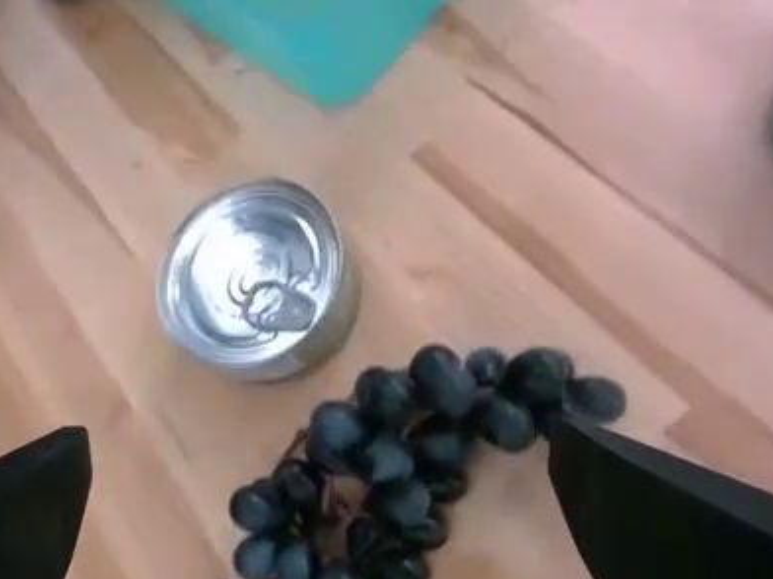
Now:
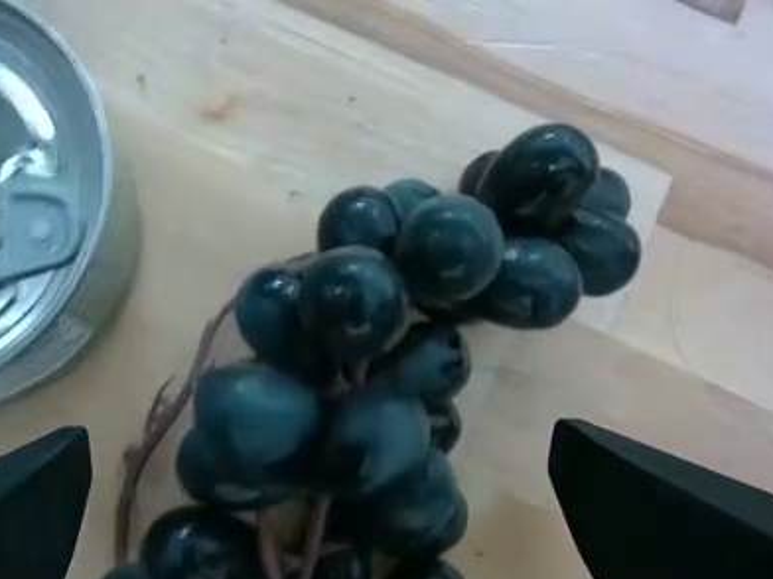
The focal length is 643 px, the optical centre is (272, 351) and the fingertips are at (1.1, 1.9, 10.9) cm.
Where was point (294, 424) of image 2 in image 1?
[349, 439]
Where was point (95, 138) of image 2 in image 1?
[331, 280]
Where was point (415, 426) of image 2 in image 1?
[403, 461]
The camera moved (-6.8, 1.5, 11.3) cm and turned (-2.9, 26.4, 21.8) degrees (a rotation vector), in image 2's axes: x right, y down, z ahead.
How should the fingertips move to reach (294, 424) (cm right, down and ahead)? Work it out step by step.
In image 1: (349, 439)
Lens distortion: small
Without the rotation = (349, 439) rotated by (2.9, -26.4, -21.8) degrees = (74, 431)
Disparity in x = 74 - 294 = -220 px
Pixels from centre = 74 - 272 = -198 px
Depth = (focal length * move right - pixels from centre * move ahead) / disparity = (643 * (-6.8) - (-198) * 11.3) / (-220) = (-4372.4 - (-2237.4)) / (-220) = -2135 / (-220) = 9.7 cm
Right of the camera = (x - centre x) * depth / focal length = (294 - 272) * 9.7 / 643 = 0.3 cm
Down from the camera = (y - centre y) * depth / focal length = (424 - 351) * 9.7 / 643 = 1.1 cm
From the fingertips = (right, down, depth) - fingertips = (0.3, 1.1, 9.7) - (1.1, 1.9, 10.9) = (-0.8, -0.8, -1.2) cm
Between the fingers? maybe
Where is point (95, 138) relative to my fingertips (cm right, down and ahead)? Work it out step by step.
In image 1: (331, 280)
Lens distortion: small
Without the rotation = (331, 280) rotated by (2.9, -26.4, -21.8) degrees = (-11, 282)
Disparity in y = 282 - 138 = 144 px
Pixels from centre = 282 - 351 = -69 px
Depth = (focal length * move down - pixels from centre * move ahead) / disparity = (643 * 1.5 - (-69) * 11.3) / 144 = (964.5 - (-779.7)) / 144 = 1744.2 / 144 = 12.1 cm
Right of the camera = (x - centre x) * depth / focal length = (95 - 272) * 12.1 / 643 = -3.3 cm
Down from the camera = (y - centre y) * depth / focal length = (138 - 351) * 12.1 / 643 = -4.0 cm
From the fingertips = (right, down, depth) - fingertips = (-3.3, -4.0, 12.1) - (1.1, 1.9, 10.9) = (-4.4, -5.9, 1.2) cm
Between the fingers? no
